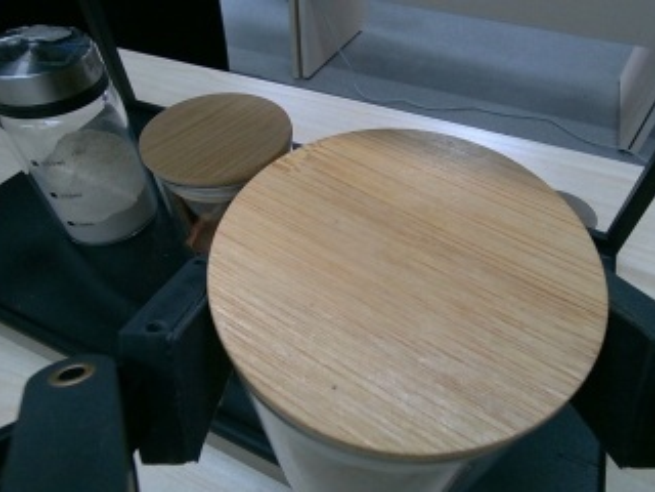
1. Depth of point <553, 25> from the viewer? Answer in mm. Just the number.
1302
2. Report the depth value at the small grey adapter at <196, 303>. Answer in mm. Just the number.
not visible
